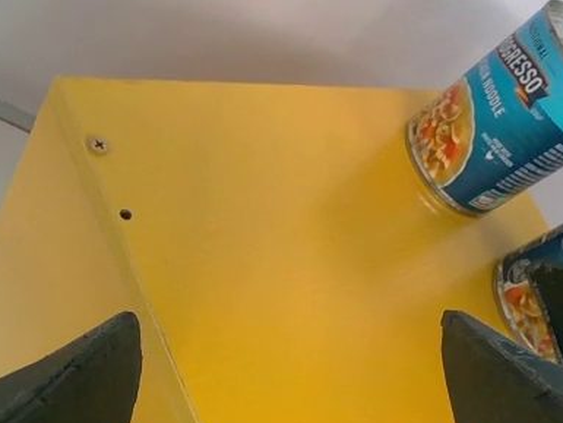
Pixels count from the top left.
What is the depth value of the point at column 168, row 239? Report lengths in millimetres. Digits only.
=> 236
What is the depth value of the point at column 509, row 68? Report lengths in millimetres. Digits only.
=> 322
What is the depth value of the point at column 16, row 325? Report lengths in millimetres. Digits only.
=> 334
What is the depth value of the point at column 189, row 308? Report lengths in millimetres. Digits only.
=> 225
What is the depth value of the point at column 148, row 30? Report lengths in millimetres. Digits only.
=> 557
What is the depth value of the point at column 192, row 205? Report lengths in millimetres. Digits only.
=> 252
